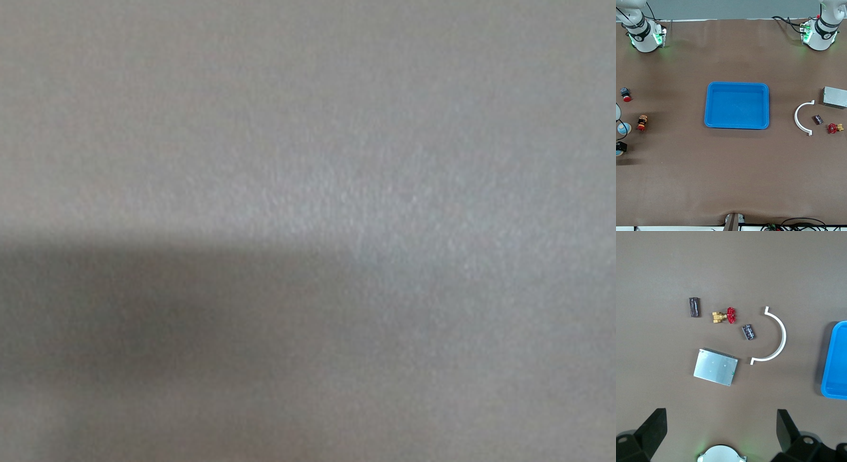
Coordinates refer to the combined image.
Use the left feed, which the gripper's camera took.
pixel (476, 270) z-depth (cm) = 15.4
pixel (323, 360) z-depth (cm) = 15.0
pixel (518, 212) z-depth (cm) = 15.5
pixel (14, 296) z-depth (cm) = 14.6
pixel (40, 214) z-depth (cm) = 14.7
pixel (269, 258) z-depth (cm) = 15.1
